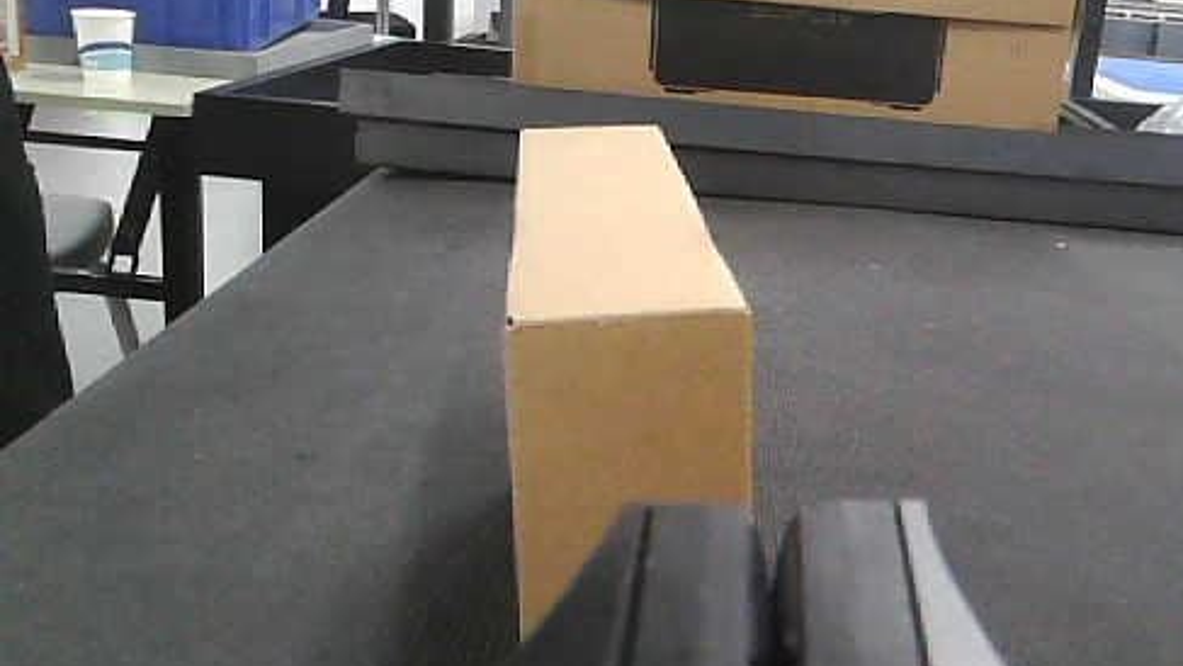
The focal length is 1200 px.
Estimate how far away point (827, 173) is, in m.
1.002
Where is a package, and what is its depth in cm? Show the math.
Pixel: (625, 365)
Opposite edges: (506, 382), (751, 382)
Size in pixels = 751 - 506 = 245 px
Physical size ≈ 5.5 cm
Depth = focal length · physical size / size in pixels = 1200 · 5.5 / 245 = 26.9 cm
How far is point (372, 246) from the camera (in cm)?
80.4
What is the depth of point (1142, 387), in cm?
66.9
